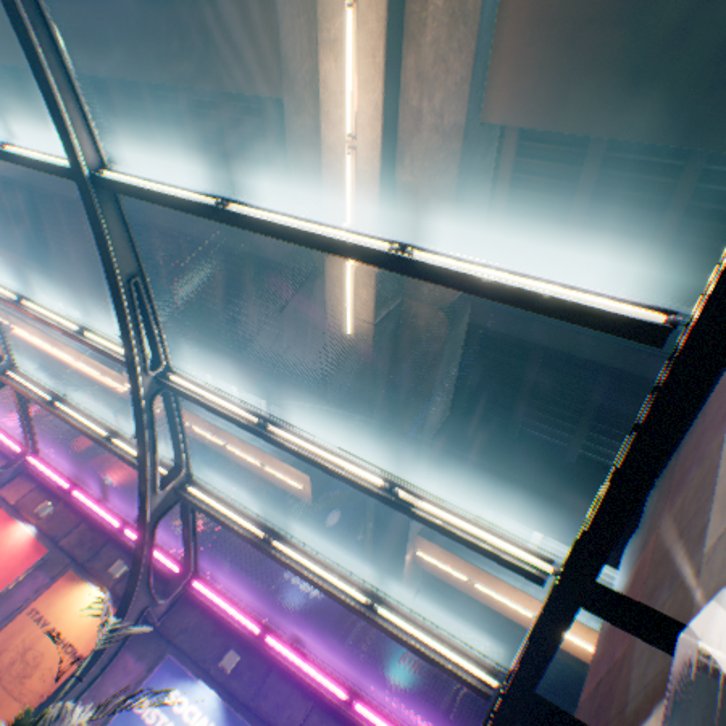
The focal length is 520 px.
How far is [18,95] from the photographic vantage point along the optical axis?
21019 mm

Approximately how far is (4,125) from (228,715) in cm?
2710

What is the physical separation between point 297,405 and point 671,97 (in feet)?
46.4

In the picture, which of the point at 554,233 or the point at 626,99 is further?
the point at 554,233

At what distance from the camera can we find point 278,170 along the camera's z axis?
1599cm

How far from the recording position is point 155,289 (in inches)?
921

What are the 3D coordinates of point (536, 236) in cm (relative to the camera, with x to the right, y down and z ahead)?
(418, -308, 1346)

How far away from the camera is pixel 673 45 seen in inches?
352

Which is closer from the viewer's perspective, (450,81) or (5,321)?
(450,81)

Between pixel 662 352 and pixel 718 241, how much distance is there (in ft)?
11.9

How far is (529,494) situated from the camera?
15701 mm

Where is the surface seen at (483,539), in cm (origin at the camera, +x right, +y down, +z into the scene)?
(151, 229, 676)

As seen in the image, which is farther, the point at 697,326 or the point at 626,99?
the point at 626,99

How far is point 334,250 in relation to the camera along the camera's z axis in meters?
5.25

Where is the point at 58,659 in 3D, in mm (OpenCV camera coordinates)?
(-7252, 7059, 11249)

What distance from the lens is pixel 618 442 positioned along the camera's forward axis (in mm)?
15109

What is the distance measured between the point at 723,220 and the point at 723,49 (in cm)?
373

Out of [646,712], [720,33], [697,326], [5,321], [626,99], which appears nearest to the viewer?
[697,326]

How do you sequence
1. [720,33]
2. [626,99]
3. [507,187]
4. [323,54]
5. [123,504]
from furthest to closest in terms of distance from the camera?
[123,504], [507,187], [323,54], [626,99], [720,33]

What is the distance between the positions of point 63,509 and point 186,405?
10.7 metres

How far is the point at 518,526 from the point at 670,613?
11.4 meters

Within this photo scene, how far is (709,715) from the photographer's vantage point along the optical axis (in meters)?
2.82

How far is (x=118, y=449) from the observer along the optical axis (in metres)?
11.4
